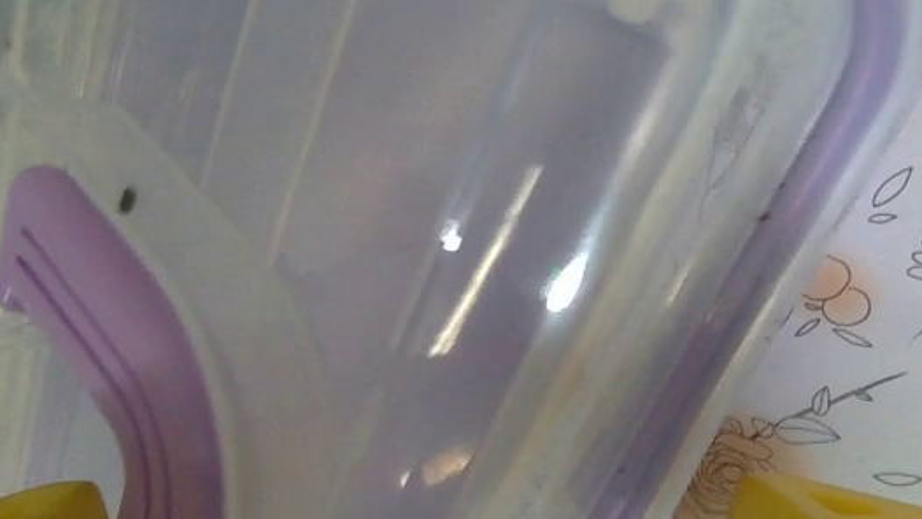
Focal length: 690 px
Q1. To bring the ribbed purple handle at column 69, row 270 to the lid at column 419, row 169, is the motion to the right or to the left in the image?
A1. right

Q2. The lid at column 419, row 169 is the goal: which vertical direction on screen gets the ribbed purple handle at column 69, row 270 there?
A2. up

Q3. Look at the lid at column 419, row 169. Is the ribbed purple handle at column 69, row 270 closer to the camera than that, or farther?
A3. closer

